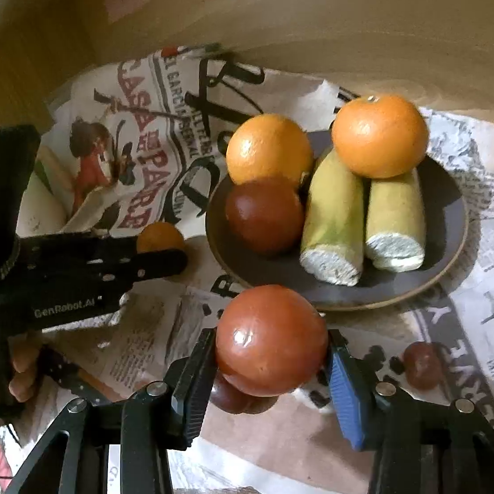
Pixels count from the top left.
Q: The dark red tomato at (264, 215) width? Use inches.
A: roughly 1.8 in
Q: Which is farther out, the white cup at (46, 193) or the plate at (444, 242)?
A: the white cup
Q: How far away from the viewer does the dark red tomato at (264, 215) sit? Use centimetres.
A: roughly 15.4 cm
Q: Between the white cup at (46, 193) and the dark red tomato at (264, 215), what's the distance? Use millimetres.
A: roughly 367 mm
